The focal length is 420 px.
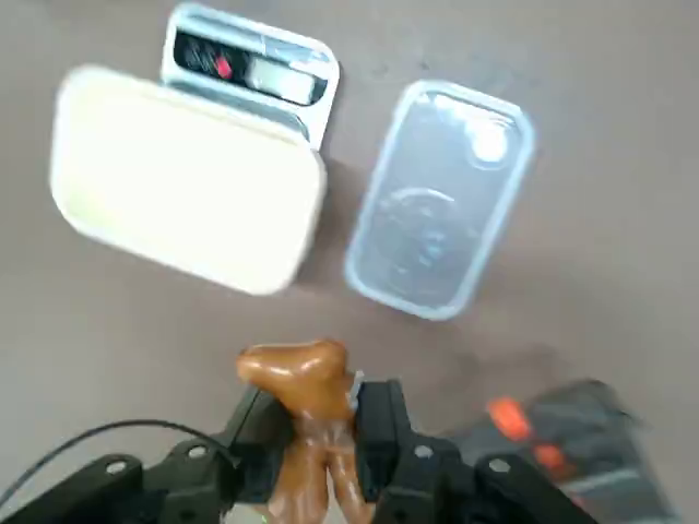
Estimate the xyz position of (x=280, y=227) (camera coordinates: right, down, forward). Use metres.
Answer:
(-0.053, -0.028, 0.307)

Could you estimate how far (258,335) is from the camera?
1.392 feet

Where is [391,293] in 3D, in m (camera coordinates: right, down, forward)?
(0.035, 0.024, 0.387)

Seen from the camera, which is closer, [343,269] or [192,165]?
[192,165]

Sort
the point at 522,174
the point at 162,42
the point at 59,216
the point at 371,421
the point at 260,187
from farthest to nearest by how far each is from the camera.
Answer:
the point at 59,216 → the point at 162,42 → the point at 522,174 → the point at 260,187 → the point at 371,421

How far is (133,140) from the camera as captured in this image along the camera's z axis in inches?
12.75

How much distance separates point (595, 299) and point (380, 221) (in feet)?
0.642

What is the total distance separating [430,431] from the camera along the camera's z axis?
1.370 ft

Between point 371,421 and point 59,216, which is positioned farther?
point 59,216

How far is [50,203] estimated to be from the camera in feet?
1.398

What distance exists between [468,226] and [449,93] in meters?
0.109

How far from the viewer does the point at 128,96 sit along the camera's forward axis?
30.8 centimetres

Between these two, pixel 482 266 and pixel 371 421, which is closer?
pixel 371 421

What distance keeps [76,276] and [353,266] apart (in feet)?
0.977

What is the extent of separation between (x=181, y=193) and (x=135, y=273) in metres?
0.151

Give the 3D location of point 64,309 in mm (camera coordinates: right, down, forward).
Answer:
(-314, 47, 456)

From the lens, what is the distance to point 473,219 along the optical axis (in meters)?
0.358

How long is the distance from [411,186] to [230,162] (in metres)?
0.148

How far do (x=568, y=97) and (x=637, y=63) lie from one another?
1.98 inches

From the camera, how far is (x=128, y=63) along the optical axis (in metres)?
0.376

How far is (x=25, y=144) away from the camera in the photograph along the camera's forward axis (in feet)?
1.359

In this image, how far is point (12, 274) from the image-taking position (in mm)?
457

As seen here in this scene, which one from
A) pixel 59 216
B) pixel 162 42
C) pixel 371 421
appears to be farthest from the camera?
pixel 59 216
